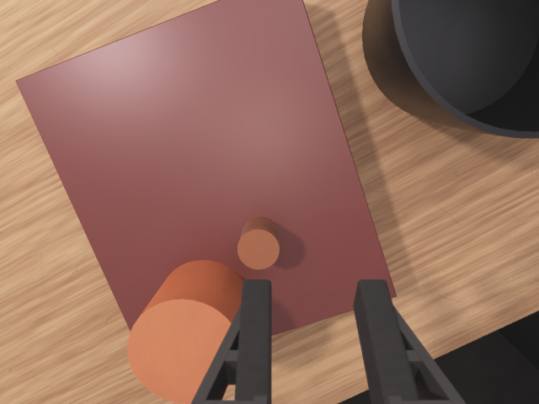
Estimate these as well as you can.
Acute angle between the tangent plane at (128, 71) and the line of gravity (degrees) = 90
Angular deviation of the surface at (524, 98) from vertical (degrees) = 6
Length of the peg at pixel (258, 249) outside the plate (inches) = 1.0
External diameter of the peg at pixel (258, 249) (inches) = 0.8
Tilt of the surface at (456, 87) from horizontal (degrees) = 0
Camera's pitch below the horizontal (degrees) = 79
